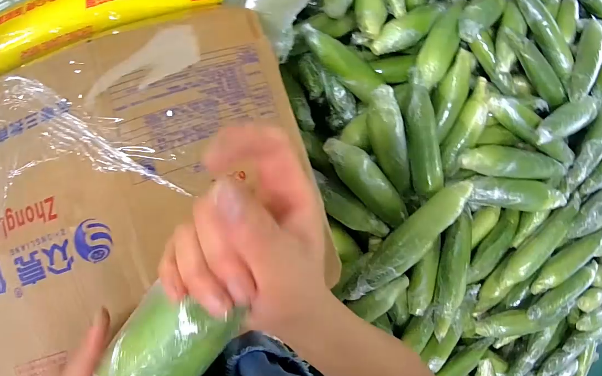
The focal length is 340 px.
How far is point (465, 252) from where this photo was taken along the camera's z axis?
23.08 inches

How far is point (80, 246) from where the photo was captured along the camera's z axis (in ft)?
0.884

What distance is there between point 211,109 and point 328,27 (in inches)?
13.65

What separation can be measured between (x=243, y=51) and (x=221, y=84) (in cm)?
4.8

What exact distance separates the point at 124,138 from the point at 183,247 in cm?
19.9

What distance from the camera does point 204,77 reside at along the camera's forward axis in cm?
33.3

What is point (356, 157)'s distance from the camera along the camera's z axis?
0.529 meters

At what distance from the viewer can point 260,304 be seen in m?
0.153

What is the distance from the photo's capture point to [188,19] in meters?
0.328

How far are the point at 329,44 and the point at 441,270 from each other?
46.2 cm

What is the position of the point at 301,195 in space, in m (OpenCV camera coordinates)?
(0.000, 0.004, 0.164)

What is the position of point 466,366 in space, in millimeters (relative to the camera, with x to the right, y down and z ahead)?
(360, 388, 606)

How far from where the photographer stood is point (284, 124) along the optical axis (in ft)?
1.179

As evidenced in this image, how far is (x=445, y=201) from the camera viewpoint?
0.539m

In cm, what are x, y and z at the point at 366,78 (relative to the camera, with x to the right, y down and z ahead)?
(11.5, -19.3, 57.3)

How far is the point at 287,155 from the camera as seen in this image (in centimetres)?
15.5

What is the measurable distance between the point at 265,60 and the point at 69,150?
8.97 inches

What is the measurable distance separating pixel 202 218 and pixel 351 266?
0.469m
